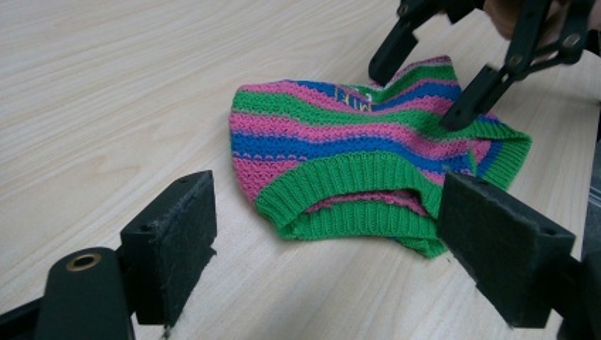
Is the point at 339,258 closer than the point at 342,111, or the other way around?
the point at 339,258

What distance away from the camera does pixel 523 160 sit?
209 millimetres

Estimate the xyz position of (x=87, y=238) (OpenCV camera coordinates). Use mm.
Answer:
(-106, 35, 152)

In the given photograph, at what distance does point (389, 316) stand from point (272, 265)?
0.198 ft

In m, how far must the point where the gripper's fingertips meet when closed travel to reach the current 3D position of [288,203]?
0.054

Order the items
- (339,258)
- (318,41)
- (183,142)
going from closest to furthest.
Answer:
1. (339,258)
2. (183,142)
3. (318,41)

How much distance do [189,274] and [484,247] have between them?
0.077 metres

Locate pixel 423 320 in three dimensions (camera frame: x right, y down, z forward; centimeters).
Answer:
(5.9, 7.2, 14.5)

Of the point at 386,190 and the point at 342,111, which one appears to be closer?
the point at 386,190

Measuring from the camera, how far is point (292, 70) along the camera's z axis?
0.865 ft

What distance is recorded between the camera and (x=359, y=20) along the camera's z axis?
34.0cm

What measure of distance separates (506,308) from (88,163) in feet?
0.681

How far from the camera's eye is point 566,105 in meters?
0.281

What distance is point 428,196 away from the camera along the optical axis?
0.173 meters

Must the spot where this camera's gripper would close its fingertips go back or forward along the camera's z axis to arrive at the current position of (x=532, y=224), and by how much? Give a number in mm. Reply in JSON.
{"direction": "back", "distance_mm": 48}

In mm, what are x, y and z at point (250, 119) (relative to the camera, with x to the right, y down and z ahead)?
(-29, -29, 180)

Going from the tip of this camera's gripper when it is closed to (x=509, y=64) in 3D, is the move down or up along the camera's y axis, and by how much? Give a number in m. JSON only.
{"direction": "up", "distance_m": 0.061}

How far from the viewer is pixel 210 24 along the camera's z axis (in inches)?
11.68

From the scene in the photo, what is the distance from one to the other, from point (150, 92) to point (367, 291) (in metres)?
0.199

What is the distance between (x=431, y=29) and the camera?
34.8cm

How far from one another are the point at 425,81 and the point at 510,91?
0.436ft

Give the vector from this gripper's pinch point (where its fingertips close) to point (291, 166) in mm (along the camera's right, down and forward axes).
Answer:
(-15, -8, 59)

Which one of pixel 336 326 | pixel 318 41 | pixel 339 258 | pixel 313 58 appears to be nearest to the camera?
pixel 336 326

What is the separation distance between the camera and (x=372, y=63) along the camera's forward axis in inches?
8.13

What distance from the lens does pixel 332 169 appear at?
0.168 m

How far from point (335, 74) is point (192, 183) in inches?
8.23

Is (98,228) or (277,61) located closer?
(98,228)
